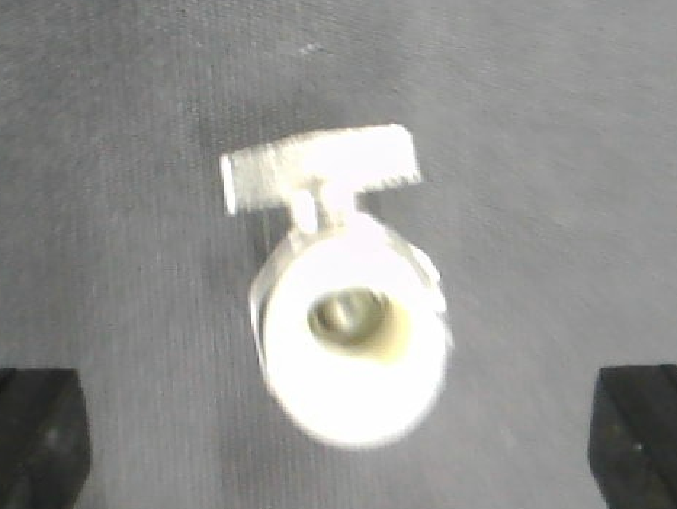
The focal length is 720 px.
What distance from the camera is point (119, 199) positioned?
0.691 ft

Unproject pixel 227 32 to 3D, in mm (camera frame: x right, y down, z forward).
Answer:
(-33, -65, 206)

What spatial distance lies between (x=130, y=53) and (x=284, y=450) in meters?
0.127

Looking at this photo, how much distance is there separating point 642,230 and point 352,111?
95mm

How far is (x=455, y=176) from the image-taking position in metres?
0.214

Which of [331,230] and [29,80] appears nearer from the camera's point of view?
[331,230]

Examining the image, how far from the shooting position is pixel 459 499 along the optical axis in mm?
226

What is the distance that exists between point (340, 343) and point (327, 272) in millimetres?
16

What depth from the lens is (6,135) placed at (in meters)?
0.207

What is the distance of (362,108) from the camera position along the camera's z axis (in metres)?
0.211

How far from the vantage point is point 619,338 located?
8.71 inches

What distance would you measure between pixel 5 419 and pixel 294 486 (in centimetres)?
13.8

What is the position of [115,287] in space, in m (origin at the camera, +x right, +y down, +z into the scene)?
(-0.066, 0.010, 0.214)

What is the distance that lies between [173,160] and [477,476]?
13.3 centimetres

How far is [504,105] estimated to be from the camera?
21.2 cm

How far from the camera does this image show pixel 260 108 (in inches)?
8.23

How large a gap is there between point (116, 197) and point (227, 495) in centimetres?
9.6

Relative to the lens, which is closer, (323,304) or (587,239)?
(323,304)

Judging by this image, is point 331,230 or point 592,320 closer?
point 331,230

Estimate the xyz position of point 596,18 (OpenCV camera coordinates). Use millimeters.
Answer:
(77, -70, 210)

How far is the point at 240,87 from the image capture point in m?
0.208
